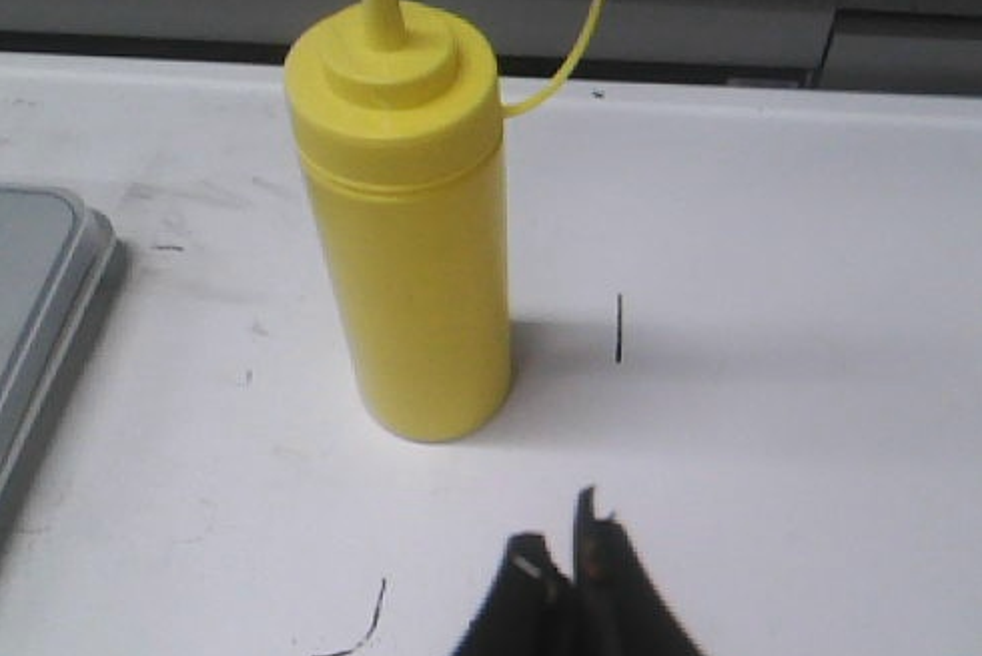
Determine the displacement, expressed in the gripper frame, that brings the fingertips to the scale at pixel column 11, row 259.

Move the gripper 21.9 cm left, 3.9 cm down and 27.9 cm forward.

